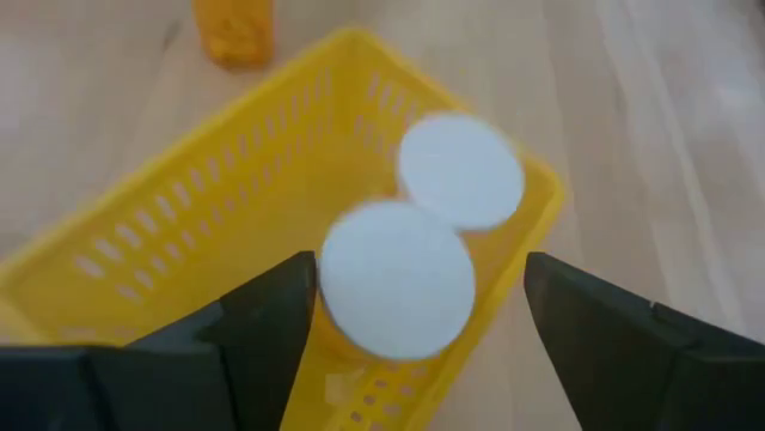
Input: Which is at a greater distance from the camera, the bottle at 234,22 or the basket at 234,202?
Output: It would be the bottle.
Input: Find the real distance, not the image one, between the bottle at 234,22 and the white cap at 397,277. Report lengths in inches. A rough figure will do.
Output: 6 in
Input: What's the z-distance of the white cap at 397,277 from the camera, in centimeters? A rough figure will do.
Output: I'd say 11 cm.
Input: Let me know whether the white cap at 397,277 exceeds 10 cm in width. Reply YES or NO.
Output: NO
